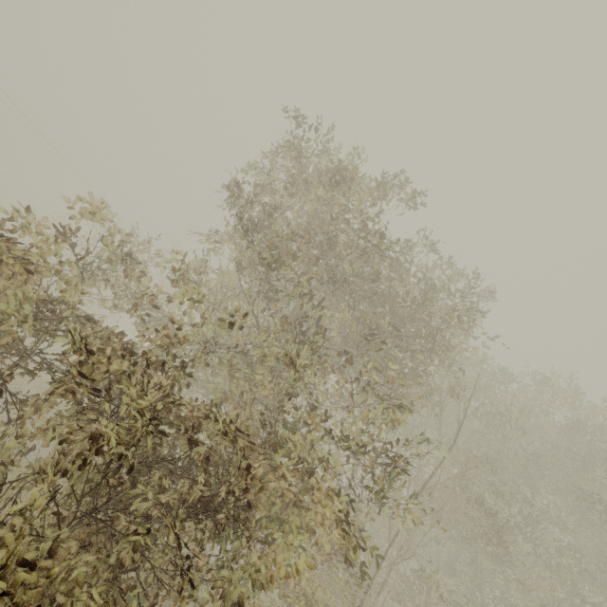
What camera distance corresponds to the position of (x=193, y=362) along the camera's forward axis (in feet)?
14.6

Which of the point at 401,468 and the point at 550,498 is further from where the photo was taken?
the point at 550,498

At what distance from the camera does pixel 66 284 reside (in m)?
3.60

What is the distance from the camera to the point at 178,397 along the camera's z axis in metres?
3.80

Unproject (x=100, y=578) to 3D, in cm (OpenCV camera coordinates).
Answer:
(-234, 316, 349)

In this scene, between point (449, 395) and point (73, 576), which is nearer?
point (73, 576)

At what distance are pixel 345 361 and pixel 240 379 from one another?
6.61ft

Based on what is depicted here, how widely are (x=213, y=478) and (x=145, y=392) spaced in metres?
1.39

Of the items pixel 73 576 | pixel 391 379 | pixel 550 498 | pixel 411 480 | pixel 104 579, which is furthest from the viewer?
pixel 550 498

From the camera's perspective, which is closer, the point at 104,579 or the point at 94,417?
the point at 94,417

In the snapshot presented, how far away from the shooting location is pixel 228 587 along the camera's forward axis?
283cm

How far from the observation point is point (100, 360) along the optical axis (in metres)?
3.14

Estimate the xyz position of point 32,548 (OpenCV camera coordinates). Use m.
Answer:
(-2.63, 2.38, 2.95)

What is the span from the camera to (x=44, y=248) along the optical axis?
3.51m

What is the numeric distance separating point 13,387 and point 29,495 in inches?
267

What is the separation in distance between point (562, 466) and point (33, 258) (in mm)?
17046

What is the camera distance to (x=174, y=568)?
13.6ft

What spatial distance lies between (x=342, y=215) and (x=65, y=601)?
6.64 metres

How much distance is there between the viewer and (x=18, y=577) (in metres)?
1.87

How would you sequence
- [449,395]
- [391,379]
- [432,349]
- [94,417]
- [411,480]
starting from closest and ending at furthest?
[94,417], [391,379], [432,349], [449,395], [411,480]

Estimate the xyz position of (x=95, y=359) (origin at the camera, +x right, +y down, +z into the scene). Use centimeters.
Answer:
(-208, 56, 304)
